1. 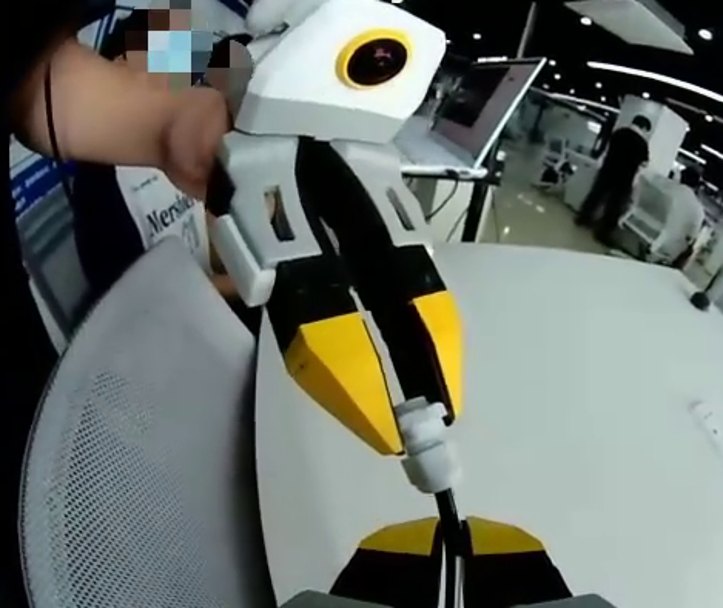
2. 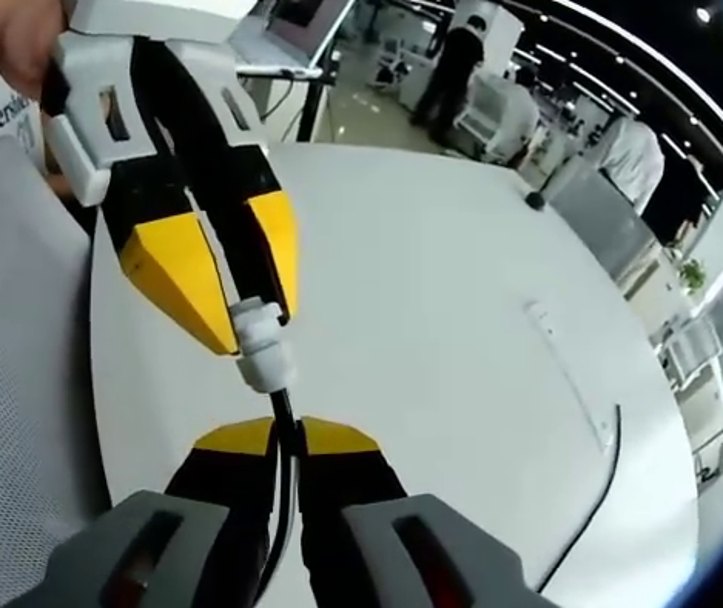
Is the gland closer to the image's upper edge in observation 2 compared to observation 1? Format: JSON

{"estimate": "yes"}

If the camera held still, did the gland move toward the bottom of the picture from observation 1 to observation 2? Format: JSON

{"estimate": "no"}

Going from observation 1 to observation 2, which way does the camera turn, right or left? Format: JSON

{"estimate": "right"}

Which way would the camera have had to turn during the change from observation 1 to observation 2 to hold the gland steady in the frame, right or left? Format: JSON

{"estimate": "left"}

